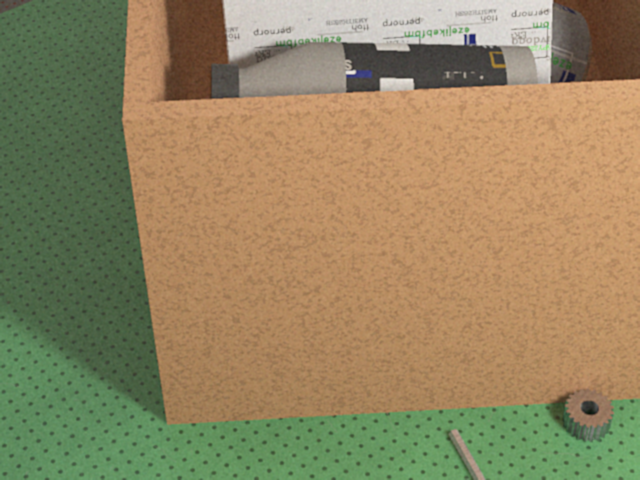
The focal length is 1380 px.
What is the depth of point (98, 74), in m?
0.94
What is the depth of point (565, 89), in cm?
59.6
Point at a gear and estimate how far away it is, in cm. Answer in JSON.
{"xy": [588, 415], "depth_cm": 73.0}
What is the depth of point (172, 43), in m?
0.78
